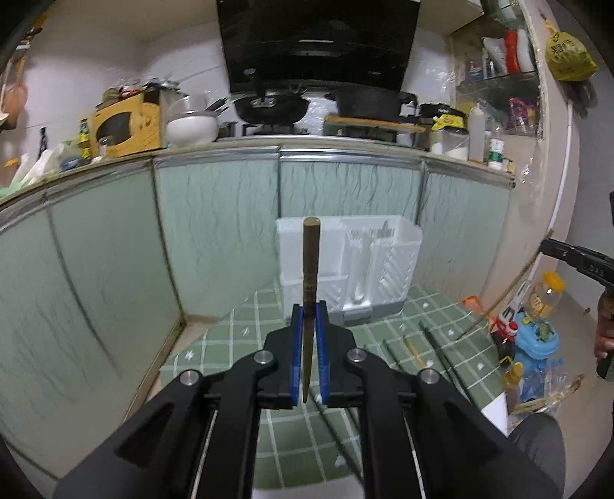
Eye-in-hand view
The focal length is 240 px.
camera range to the spot at pixel x=254, y=218	735mm.
distance from camera to the brown chopstick seen at x=309, y=276	103mm.
depth to the green tiled floor seen at x=238, y=330	395mm.
the cabinet doors seen at x=215, y=215-the white utensil holder seen at x=399, y=269 closer to camera	The white utensil holder.
Euclidean the white utensil holder seen at x=399, y=269–the spot at pixel x=410, y=394	352mm.
the spot at pixel x=499, y=326 z-depth	567mm.
